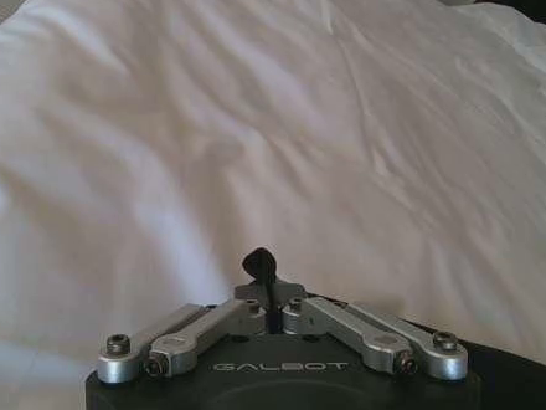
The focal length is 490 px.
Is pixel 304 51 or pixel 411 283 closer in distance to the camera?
pixel 411 283

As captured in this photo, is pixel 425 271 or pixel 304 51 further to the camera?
pixel 304 51

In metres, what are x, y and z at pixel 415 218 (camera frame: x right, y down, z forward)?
(0.100, 0.009, 0.354)

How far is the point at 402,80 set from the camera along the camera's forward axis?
63.3 cm

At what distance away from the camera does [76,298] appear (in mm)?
198

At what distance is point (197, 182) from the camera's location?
284 mm

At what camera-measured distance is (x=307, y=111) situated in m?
0.429

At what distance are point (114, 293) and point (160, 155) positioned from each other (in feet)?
0.322

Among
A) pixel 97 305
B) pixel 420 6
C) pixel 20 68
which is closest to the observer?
pixel 97 305

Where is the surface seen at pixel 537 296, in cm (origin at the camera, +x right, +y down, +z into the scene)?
(21.0, 7.2, 40.7)

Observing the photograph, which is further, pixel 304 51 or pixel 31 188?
pixel 304 51

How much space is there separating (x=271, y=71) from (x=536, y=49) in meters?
1.261

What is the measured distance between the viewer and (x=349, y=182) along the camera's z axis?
1.169 feet

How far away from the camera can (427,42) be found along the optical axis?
2.910ft

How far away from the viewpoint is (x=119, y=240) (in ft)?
0.749

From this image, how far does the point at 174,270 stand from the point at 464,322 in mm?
179

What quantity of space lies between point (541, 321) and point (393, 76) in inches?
14.06

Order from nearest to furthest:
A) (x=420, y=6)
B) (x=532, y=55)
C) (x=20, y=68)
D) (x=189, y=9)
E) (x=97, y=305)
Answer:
(x=97, y=305) → (x=20, y=68) → (x=189, y=9) → (x=420, y=6) → (x=532, y=55)

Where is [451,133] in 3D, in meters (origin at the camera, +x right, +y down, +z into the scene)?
(0.208, -0.084, 0.583)

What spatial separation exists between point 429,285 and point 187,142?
17.4 cm

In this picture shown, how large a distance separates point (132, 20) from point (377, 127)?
238mm

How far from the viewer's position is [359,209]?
332 mm

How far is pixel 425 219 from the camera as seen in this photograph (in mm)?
372
